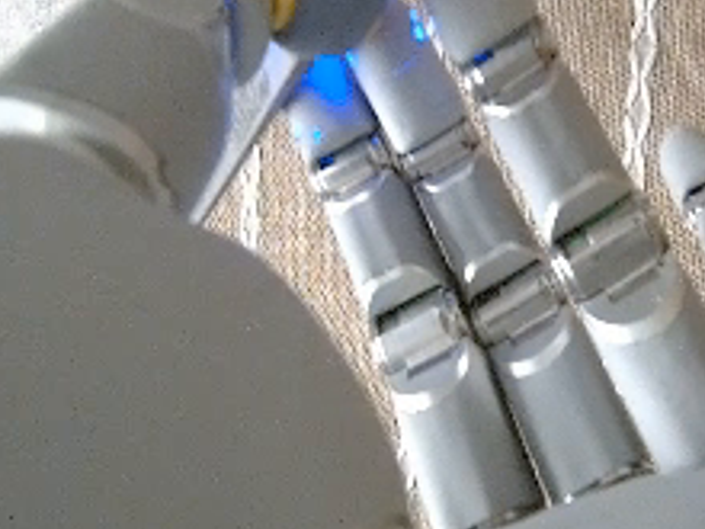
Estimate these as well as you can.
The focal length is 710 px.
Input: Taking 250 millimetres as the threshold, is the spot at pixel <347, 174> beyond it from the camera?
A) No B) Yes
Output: A
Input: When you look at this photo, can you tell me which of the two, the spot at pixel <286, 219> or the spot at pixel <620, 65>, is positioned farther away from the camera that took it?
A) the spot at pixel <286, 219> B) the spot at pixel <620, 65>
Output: A
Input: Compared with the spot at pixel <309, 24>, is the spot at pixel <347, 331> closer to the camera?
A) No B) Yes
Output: A
